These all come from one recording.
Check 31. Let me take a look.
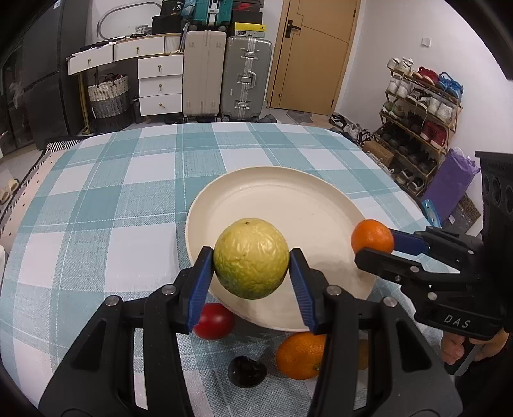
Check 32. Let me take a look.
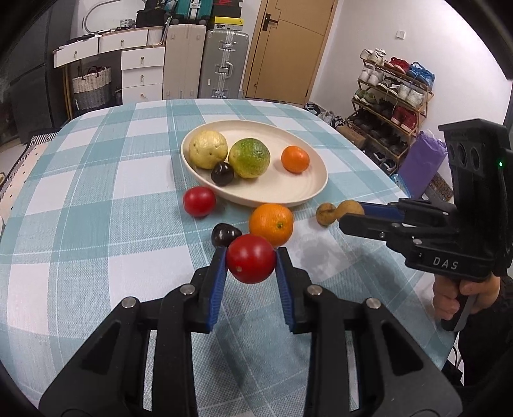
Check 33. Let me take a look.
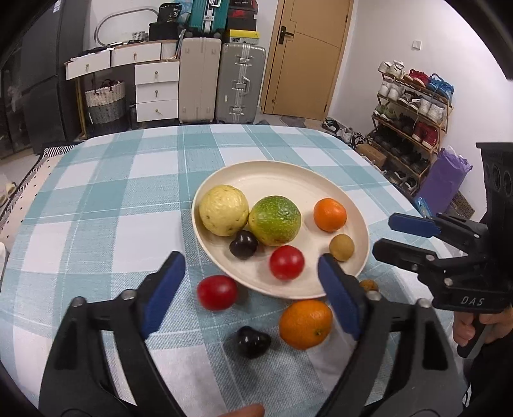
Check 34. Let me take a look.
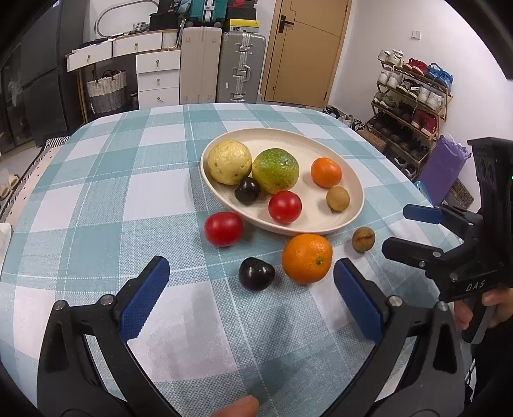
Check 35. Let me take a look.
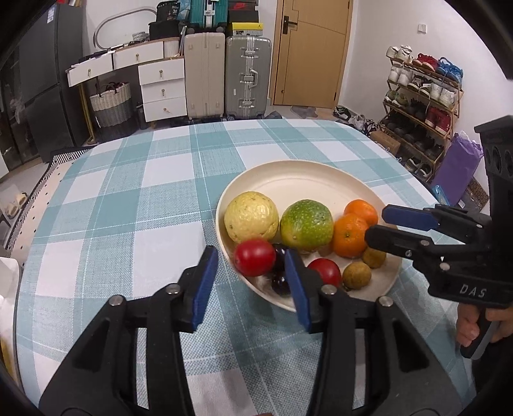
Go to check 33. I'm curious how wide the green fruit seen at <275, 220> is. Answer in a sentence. The green fruit seen at <275, 220> is approximately 0.05 meters in width.
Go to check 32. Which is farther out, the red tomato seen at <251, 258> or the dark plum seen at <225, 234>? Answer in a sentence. Measured from the camera, the farther of the red tomato seen at <251, 258> and the dark plum seen at <225, 234> is the dark plum.
